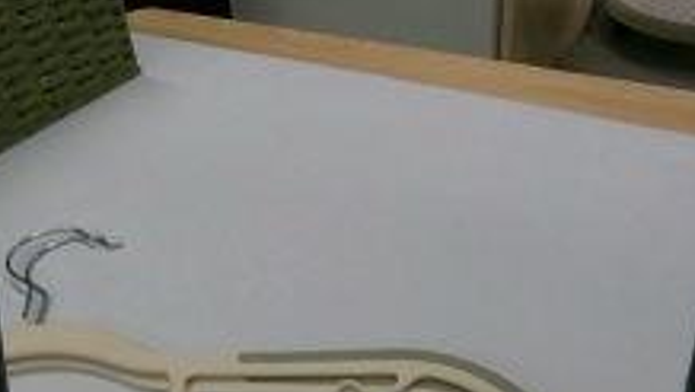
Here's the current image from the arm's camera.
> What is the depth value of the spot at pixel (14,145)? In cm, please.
Approximately 47.0 cm.
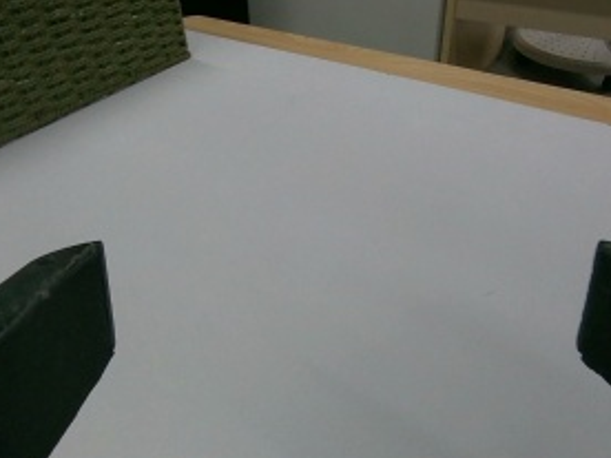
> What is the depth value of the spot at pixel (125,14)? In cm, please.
Approximately 45.9 cm.
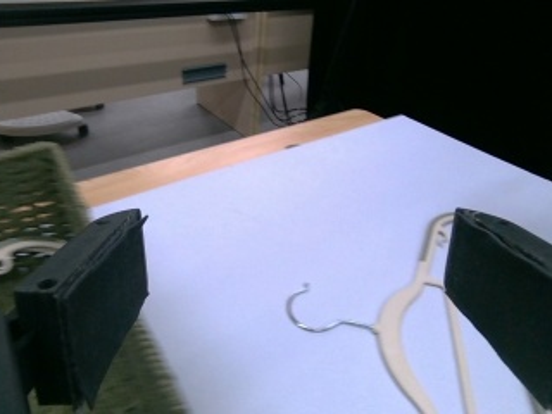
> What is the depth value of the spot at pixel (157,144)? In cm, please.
Approximately 176.1 cm.
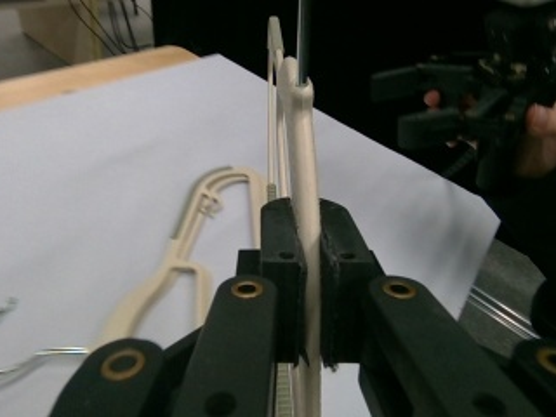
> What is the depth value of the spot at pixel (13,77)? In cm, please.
Approximately 145.6 cm.
